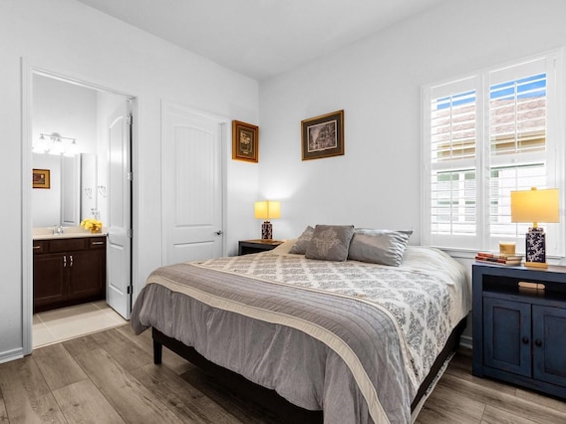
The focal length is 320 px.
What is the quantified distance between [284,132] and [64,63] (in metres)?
2.39

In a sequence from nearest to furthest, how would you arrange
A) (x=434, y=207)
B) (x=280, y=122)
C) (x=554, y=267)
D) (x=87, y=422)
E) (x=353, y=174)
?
(x=87, y=422) → (x=554, y=267) → (x=434, y=207) → (x=353, y=174) → (x=280, y=122)

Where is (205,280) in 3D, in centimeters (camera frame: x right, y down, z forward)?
(-47, 42, 193)

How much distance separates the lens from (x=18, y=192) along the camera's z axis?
7.94 feet

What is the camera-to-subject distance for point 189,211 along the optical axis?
3688 mm

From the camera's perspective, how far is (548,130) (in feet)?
7.68

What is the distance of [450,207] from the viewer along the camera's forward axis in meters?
2.76

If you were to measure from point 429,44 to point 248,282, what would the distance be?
2675 millimetres

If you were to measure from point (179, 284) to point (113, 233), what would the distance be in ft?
6.90

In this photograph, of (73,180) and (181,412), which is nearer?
(181,412)

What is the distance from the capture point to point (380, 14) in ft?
9.63

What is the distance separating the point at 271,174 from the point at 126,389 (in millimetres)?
2931

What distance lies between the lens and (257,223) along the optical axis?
442 cm

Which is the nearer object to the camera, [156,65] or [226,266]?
[226,266]

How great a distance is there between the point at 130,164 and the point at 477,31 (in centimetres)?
339

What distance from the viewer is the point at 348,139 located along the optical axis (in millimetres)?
3460

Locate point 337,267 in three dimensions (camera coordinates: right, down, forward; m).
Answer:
(0.41, 0.42, 2.38)

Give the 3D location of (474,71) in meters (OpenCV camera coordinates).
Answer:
(1.58, -1.16, 2.64)

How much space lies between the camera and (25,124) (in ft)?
8.06

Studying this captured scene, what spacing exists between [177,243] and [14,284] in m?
1.48

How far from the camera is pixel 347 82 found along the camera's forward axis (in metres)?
3.46

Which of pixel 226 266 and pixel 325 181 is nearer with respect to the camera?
pixel 226 266

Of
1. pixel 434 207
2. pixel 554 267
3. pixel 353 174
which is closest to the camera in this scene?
pixel 554 267
